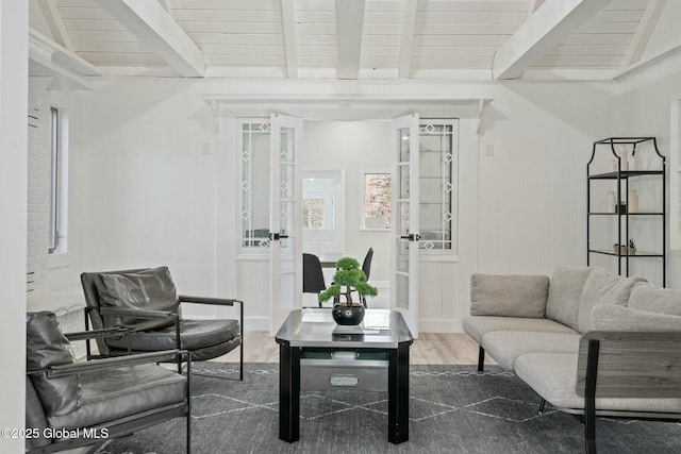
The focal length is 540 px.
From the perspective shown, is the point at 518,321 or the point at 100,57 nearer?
the point at 518,321

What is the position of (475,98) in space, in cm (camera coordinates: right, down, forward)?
(128, -123, 518)

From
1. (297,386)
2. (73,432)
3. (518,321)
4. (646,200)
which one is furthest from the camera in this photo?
(646,200)

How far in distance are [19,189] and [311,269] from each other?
13.9 ft

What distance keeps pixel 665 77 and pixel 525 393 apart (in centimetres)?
297

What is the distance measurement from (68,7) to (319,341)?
390 centimetres

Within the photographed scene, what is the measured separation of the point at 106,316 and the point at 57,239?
2.24 m

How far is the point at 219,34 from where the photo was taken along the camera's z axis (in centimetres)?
501

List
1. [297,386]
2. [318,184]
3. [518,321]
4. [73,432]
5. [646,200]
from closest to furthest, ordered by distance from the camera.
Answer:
1. [73,432]
2. [297,386]
3. [518,321]
4. [646,200]
5. [318,184]

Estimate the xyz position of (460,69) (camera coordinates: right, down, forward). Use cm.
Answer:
(119, -157, 541)

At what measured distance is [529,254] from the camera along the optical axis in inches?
214

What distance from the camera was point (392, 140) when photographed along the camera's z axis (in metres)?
5.63

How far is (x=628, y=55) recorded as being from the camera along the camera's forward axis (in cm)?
510

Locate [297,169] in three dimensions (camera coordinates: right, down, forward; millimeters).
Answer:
(-436, -582, 5500)

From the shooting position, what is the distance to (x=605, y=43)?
5.05 metres

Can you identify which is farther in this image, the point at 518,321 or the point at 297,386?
the point at 518,321

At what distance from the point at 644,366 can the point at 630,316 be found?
223 mm

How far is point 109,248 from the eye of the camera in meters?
5.41

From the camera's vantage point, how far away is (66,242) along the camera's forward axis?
5215 mm

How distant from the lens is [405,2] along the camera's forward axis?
450 centimetres

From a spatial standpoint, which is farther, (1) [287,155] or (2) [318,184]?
(2) [318,184]

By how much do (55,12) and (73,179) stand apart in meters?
1.52

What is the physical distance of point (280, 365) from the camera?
2.89 metres
